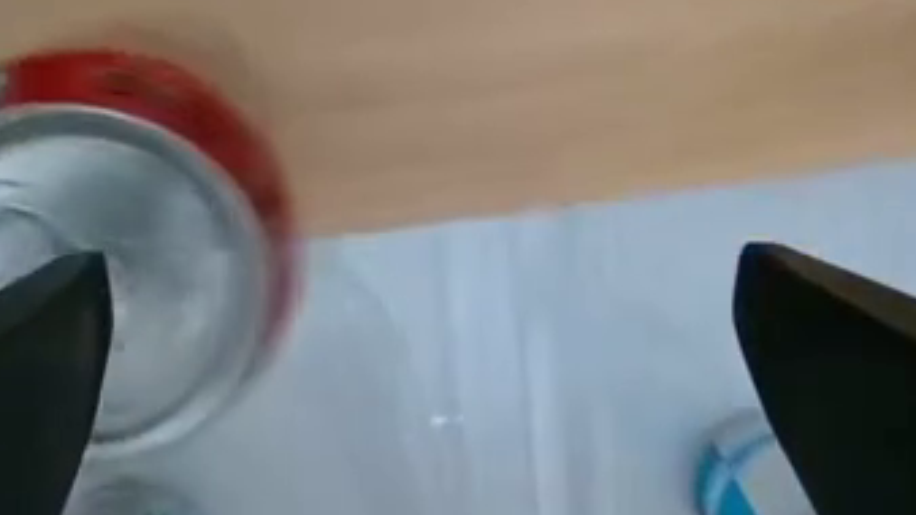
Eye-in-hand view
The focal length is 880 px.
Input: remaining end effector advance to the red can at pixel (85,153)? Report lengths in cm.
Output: 1.8 centimeters.
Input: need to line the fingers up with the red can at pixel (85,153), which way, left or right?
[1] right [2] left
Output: 2
